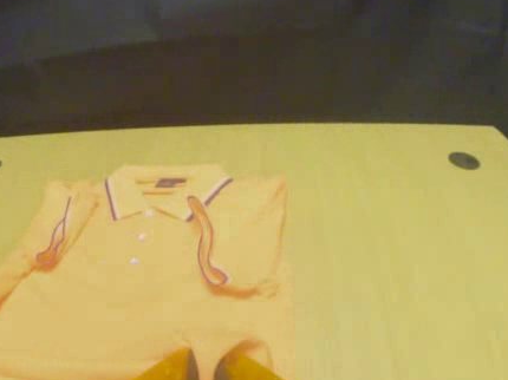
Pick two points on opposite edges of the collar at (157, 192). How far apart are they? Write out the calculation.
Real span ≈ 15.6 cm
Edge pixels: (107, 193), (219, 192)
Apparent span = √((219 − 107)² + (193 − 192)²) = 112 px
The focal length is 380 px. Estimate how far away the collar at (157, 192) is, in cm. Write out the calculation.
Depth = focal length × real span / apparent span = 380 × 15.6 / 112 = 52.9 cm
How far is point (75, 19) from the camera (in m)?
0.620
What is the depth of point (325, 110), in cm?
64.9
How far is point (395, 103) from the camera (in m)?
0.615
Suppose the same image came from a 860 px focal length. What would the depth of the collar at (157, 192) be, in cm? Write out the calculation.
Depth = focal length × real span / apparent span = 860 × 15.6 / 112 = 119.8 cm
